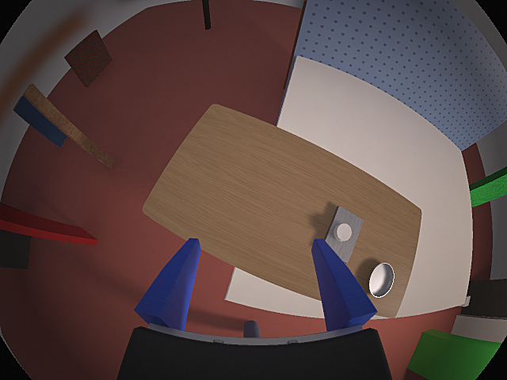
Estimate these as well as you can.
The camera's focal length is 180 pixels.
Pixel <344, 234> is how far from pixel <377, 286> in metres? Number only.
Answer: 0.15
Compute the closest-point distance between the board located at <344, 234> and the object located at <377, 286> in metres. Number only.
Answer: 0.06
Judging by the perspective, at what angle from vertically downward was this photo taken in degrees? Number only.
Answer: 18
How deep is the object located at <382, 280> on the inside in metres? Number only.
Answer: 0.01
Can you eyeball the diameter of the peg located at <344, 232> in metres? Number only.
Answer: 0.03
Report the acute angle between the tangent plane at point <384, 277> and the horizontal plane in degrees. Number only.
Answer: 0
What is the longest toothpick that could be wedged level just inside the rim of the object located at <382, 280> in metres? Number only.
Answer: 0.07
